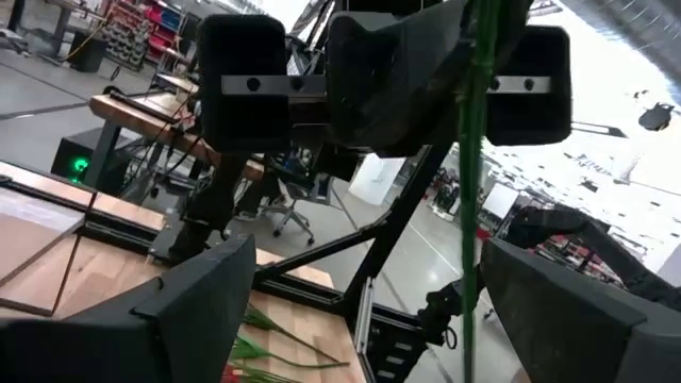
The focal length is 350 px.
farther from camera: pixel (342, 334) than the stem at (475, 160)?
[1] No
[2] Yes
[2] Yes
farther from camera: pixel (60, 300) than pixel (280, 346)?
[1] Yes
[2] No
[2] No
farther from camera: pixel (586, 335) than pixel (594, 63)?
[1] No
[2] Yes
[1] No
